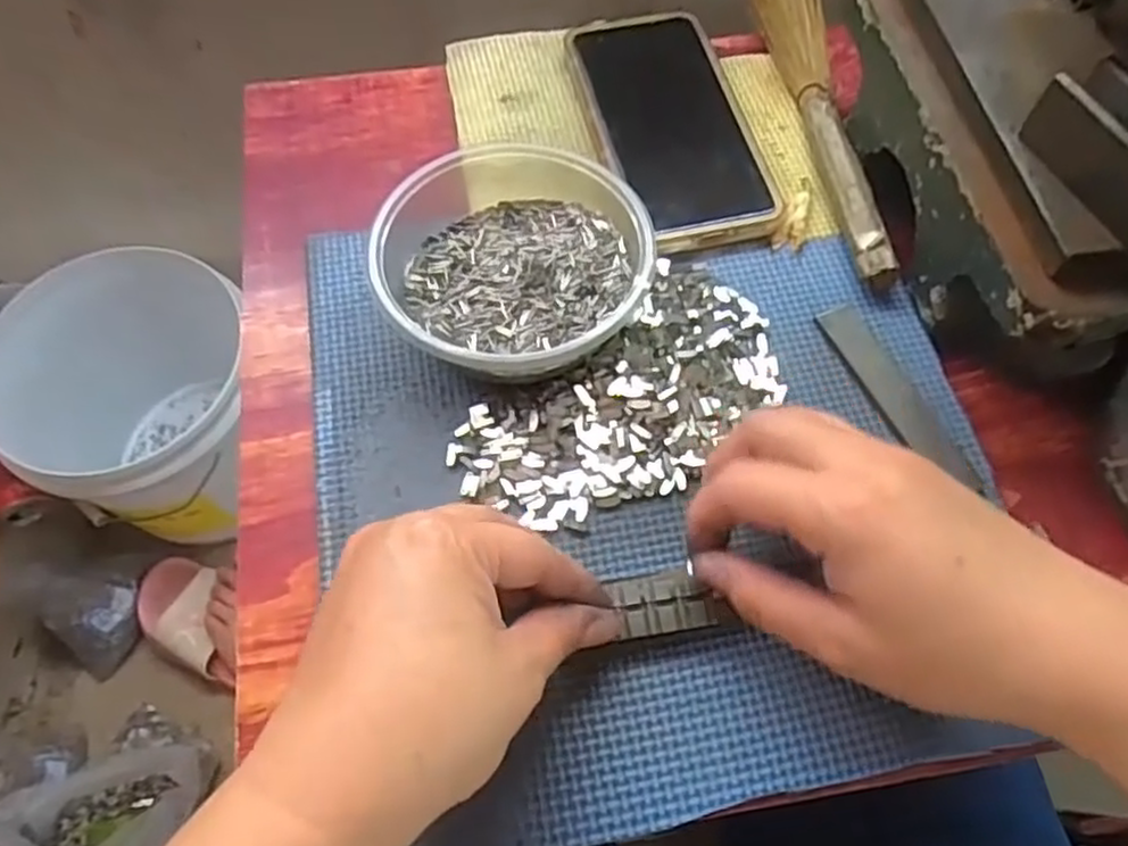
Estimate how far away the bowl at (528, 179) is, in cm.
34.8
